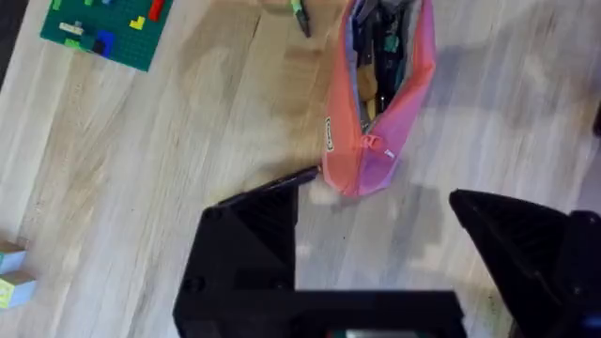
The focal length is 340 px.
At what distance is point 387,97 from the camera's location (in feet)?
1.245

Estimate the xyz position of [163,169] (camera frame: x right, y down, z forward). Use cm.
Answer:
(-16.9, -0.4, 43.1)

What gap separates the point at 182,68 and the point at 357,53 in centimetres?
22.2

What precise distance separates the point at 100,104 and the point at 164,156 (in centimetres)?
11.3

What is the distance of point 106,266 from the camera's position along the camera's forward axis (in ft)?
1.412

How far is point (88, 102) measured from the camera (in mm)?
447

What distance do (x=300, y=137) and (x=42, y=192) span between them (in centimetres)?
34.4

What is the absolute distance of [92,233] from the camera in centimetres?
43.5

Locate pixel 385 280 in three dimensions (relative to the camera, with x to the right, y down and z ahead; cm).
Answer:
(10.1, 12.4, 39.5)

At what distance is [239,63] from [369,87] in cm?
16.8

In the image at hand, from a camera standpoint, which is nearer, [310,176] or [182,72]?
[310,176]

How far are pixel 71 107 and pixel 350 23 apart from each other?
0.374 m

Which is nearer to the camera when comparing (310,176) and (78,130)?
(310,176)

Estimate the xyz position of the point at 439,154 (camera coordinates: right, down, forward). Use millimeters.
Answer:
(165, -21, 399)

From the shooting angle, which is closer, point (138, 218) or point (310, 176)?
point (310, 176)

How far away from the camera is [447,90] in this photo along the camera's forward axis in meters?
0.403

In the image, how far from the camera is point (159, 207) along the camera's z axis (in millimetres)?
429

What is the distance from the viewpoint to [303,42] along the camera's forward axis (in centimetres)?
42.4

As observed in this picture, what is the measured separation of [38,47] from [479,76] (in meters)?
0.566

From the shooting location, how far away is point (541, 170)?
387 millimetres

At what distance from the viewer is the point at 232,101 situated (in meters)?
0.428
